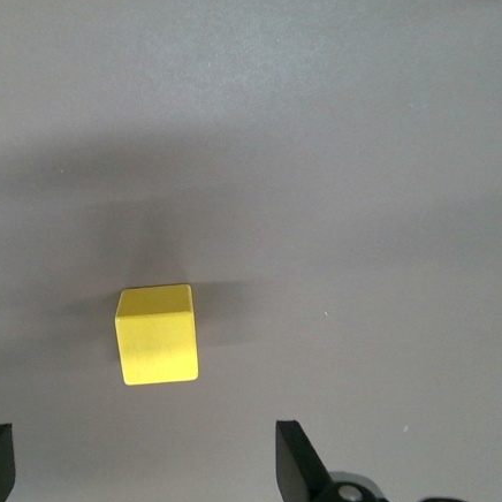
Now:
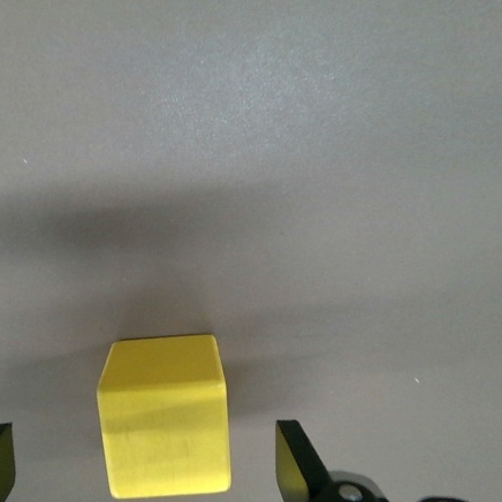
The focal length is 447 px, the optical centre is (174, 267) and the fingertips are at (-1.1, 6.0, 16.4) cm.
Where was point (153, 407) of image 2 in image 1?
[150, 328]
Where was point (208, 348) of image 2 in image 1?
[185, 292]
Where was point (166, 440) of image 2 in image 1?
[158, 349]
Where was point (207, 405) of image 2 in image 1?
[183, 327]
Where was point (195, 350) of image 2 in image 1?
[176, 294]
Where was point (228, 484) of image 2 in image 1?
[197, 375]
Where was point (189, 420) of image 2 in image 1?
[172, 337]
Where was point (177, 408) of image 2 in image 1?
[165, 329]
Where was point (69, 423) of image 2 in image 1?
[95, 342]
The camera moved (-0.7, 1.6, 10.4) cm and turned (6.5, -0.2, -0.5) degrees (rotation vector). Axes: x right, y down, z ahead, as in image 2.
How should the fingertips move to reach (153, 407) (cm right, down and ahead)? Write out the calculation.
In image 1: (150, 328)
Lens distortion: small, but the shift is too small to rely on once the turn is undone
Depth by eye ~ 17.1 cm
Right of the camera = (x - centre x) * depth / focal length = (153 - 174) * 17.1 / 447 = -0.8 cm
Down from the camera = (y - centre y) * depth / focal length = (407 - 267) * 17.1 / 447 = 5.4 cm
Offset = (right, down, depth) - fingertips = (-0.8, 5.4, 17.1) - (-1.1, 6.0, 16.4) = (0.3, -0.6, 0.7) cm
Between the fingers? maybe
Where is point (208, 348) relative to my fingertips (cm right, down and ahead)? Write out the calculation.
In image 1: (185, 292)
Lens distortion: small
With the camera's turn undone = (185, 292) rotated by (-6.5, 0.2, 0.5) degrees = (186, 344)
Shift in x = 186 - 208 = -22 px
Pixels from centre = 186 - 174 = 12 px
Depth = (focal length * move right - pixels from centre * move ahead) / shift = (447 * (-0.7) - 12 * 10.4) / (-22) = (-312.9 - 124.8) / (-22) = -437.7 / (-22) = 19.9 cm
Right of the camera = (x - centre x) * depth / focal length = (208 - 174) * 19.9 / 447 = 1.5 cm
Down from the camera = (y - centre y) * depth / focal length = (348 - 267) * 19.9 / 447 = 3.6 cm
Offset = (right, down, depth) - fingertips = (1.5, 3.6, 19.9) - (-1.1, 6.0, 16.4) = (2.6, -2.4, 3.5) cm
Between the fingers? no
